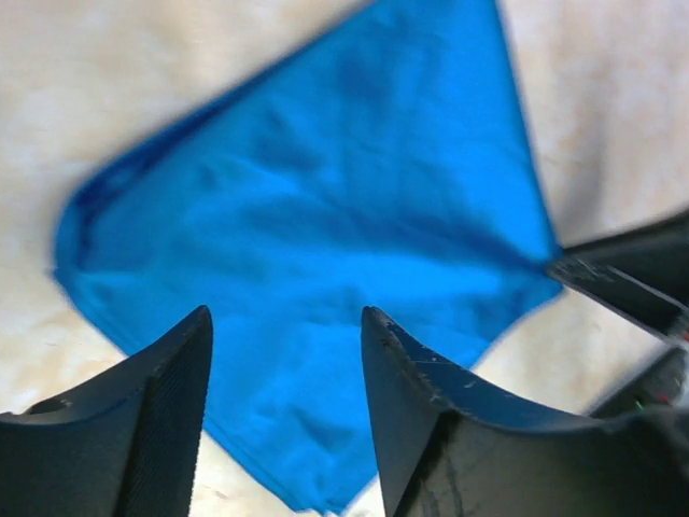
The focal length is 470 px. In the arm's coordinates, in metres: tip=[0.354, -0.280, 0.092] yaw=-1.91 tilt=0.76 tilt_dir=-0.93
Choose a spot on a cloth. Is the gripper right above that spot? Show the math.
Cloth: at (332, 196)
Where the gripper would land: (211, 264)
Offset right in the image ≈ 0.063 m
Offset up in the image ≈ 0.028 m
Image right, in the arm's axes = (cos(yaw), sin(yaw)) = (cos(-1.91), sin(-1.91)) = (-0.333, -0.943)
Image up, in the arm's axes = (-sin(yaw), cos(yaw)) = (0.943, -0.333)
Move = offset right × image right + offset up × image up = 0.063 × (-0.333, -0.943) + 0.028 × (0.943, -0.333) = (0.005, -0.069) m
Target = tip + move = (0.354, -0.280) + (0.005, -0.069) = (0.359, -0.349) m
Length of the move = √(0.005² + (-0.069)²) = 0.069 m
Lined up (within 0.02 m)? 0.069 ≥ 0.02, so no
